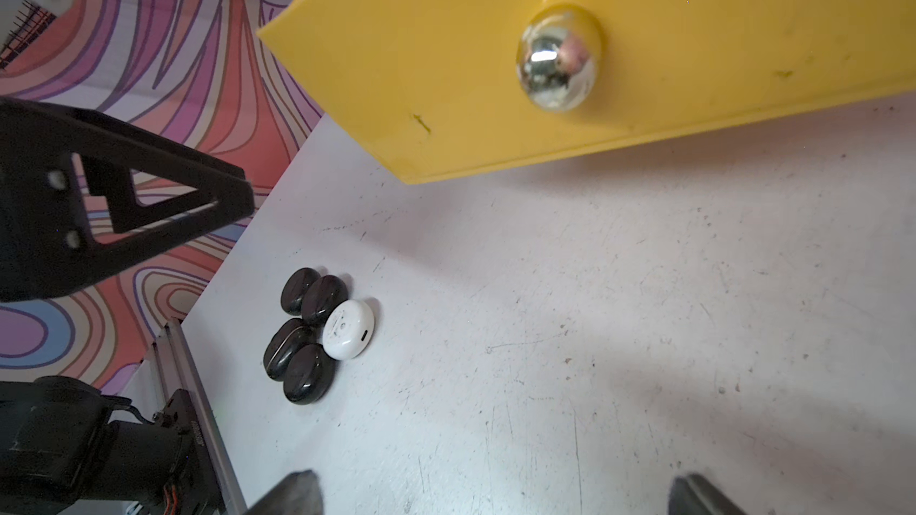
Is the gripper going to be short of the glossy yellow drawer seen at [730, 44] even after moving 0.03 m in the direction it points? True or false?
true
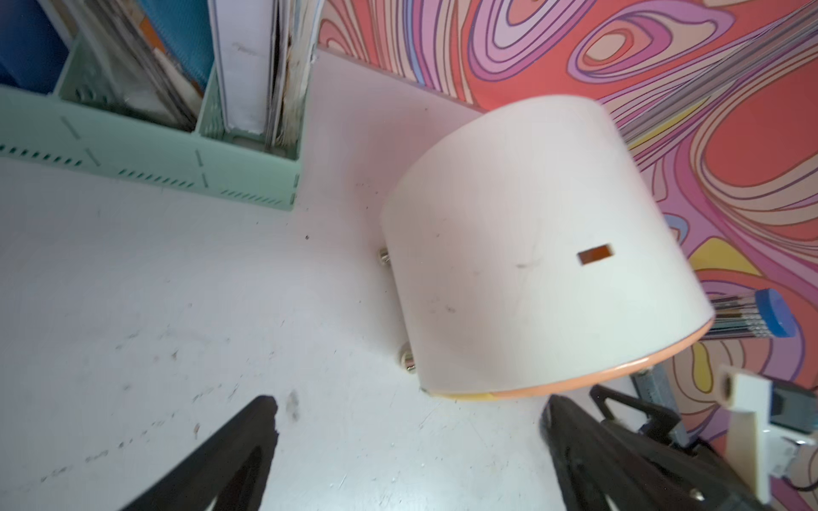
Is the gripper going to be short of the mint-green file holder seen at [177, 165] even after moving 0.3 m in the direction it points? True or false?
false
